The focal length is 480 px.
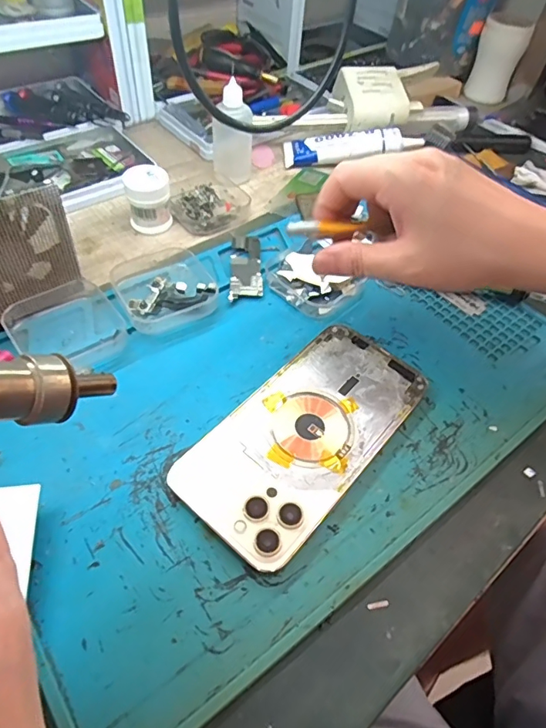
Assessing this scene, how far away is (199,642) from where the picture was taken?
21.4 cm

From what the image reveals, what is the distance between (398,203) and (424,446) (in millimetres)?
141

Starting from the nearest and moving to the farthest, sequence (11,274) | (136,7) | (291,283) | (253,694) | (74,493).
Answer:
1. (253,694)
2. (74,493)
3. (11,274)
4. (291,283)
5. (136,7)

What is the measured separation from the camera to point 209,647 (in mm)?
213

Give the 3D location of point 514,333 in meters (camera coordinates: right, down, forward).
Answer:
(0.175, -0.022, 0.347)

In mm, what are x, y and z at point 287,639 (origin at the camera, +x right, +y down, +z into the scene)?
(6, 124, 217)

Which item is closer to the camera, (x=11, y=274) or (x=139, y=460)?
(x=139, y=460)

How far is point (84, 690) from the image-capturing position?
0.200m

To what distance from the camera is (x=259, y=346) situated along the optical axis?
1.068 feet

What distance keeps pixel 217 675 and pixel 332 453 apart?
0.393 feet

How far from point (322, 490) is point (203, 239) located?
0.234m

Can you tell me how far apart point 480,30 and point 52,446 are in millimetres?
631

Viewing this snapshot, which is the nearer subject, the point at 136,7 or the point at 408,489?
the point at 408,489

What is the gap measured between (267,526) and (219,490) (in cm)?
3.1

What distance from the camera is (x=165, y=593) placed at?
0.741 feet

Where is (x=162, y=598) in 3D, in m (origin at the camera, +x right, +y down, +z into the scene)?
(-0.052, 0.110, 0.224)

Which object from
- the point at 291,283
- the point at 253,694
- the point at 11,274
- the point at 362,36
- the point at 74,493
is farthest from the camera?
the point at 362,36

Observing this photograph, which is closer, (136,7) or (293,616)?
(293,616)

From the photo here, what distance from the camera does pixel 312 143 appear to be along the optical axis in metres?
0.472

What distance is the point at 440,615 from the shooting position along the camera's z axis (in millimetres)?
229

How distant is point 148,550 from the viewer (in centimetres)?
23.7

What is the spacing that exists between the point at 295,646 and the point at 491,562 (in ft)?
0.356

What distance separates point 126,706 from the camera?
198mm
